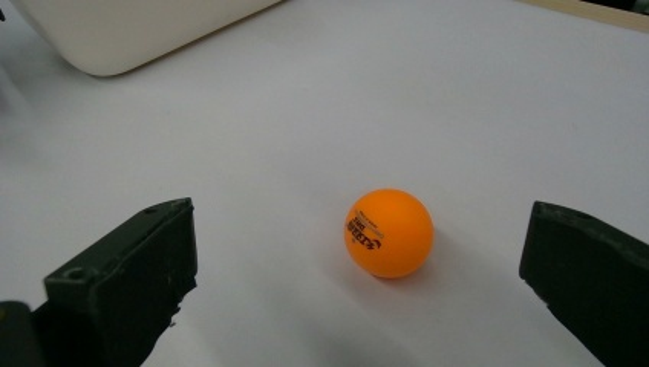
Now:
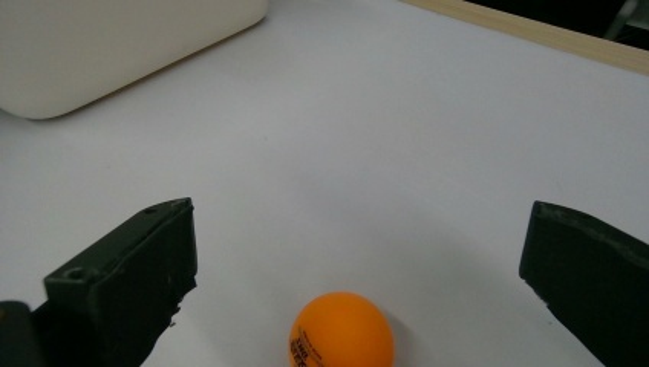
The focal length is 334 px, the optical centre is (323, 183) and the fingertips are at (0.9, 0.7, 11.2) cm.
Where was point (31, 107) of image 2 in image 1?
[96, 66]
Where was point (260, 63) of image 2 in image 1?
[299, 29]
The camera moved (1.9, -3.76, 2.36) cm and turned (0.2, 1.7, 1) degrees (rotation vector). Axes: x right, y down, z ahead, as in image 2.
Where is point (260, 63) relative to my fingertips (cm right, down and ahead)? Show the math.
Same point in image 1: (299, 29)
Lens distortion: small
Without the rotation = (299, 29) rotated by (-0.2, -1.7, -1) degrees = (286, 31)
Parallax in y = 31 − 63 = -32 px
Pixels from centre = 31 − 183 = -152 px
Depth = (focal length × move down − pixels from centre × move ahead) ÷ parallax = (334 × (-3.76) − (-152) × 2.36) ÷ (-32) = (-1255.84 − (-358.72)) ÷ (-32) = -897.12 ÷ (-32) = 28.0 cm
Right of the camera = (x − centre x) × depth ÷ focal length = (260 − 323) × 28.0 ÷ 334 = -5.3 cm
Down from the camera = (y − centre y) × depth ÷ focal length = (63 − 183) × 28.0 ÷ 334 = -10.1 cm
Offset = (right, down, depth) − fingertips = (-5.3, -10.1, 28.0) − (0.9, 0.7, 11.2) = (-6.2, -10.8, 16.8) cm
Between the fingers? no
